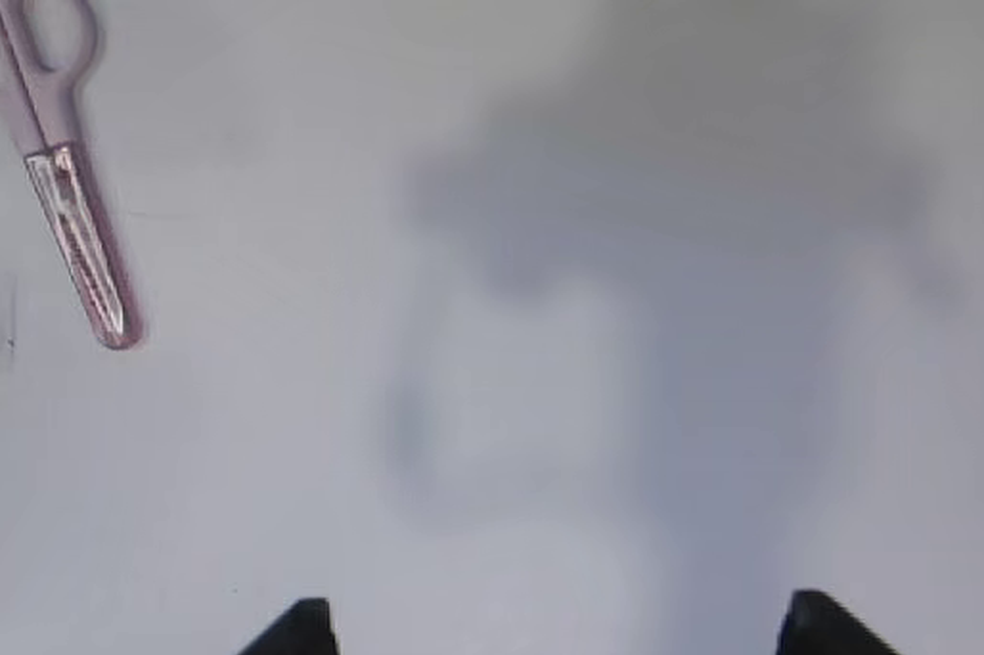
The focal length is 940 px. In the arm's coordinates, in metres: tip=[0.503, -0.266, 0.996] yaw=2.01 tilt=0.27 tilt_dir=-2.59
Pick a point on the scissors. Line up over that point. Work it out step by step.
Scissors: pixel (33, 96)
Spot straight below the gripper: (560, 406)
Offset right in the picture ≈ -0.174 m
Offset up in the picture ≈ 0.103 m
Picture right, in the arm's axes = (cos(yaw), sin(yaw)) = (cos(2.01), sin(2.01)) = (-0.425, 0.905)
Picture up, in the arm's axes = (-sin(yaw), cos(yaw)) = (-0.905, -0.425)
Move = offset right × picture right + offset up × picture up = -0.174 × (-0.425, 0.905) + 0.103 × (-0.905, -0.425) = (-0.019, -0.201) m
New position = tip + move = (0.503, -0.266) + (-0.019, -0.201) = (0.484, -0.467) m
Length of the move = √((-0.019)² + (-0.201)²) = 0.202 m
Lined up to begin with (within 0.02 m)? 0.202 ≥ 0.02, so no
